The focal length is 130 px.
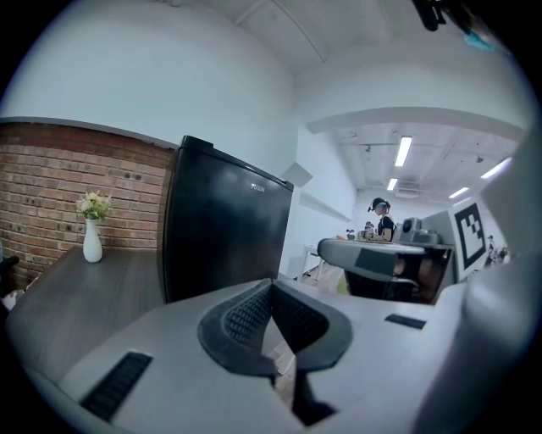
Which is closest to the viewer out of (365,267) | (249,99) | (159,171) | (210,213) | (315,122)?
(365,267)

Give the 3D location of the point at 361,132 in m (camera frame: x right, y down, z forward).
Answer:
(1.962, -1.843, 2.176)

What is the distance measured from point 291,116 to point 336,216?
10.244 ft

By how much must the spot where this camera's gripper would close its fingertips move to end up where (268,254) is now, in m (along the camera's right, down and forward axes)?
(-0.019, 0.087, 0.346)

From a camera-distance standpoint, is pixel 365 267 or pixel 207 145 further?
pixel 207 145

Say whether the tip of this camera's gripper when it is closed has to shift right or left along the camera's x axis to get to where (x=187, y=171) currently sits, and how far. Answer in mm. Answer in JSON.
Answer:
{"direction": "left", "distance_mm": 177}

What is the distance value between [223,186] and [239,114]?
0.987 metres

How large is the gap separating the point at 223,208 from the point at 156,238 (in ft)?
2.614

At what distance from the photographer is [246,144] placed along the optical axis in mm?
986

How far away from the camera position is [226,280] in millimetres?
324

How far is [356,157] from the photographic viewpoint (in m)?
3.193

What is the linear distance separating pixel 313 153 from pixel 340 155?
7.617ft

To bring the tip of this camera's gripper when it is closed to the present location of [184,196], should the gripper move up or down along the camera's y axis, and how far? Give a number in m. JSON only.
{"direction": "up", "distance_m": 0.094}

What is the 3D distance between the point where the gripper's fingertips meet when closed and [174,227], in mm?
232

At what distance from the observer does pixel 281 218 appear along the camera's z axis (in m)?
0.482

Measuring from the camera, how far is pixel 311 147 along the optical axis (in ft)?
4.394

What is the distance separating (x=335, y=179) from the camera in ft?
9.227

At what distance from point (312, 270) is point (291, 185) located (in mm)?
2819

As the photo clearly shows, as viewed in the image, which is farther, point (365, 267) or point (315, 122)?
point (315, 122)

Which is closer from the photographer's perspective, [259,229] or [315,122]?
[259,229]

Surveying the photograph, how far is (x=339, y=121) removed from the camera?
3.506 feet

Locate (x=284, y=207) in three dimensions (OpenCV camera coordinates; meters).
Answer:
(0.051, -0.036, 0.492)

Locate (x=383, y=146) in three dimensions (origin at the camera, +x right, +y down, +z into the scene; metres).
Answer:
(2.751, -1.738, 2.329)

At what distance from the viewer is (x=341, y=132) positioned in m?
2.376

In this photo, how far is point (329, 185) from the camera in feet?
8.337

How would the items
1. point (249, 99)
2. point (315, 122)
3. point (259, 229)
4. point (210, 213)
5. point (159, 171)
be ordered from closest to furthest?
point (210, 213), point (259, 229), point (159, 171), point (249, 99), point (315, 122)

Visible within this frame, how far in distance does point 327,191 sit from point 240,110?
84.08 inches
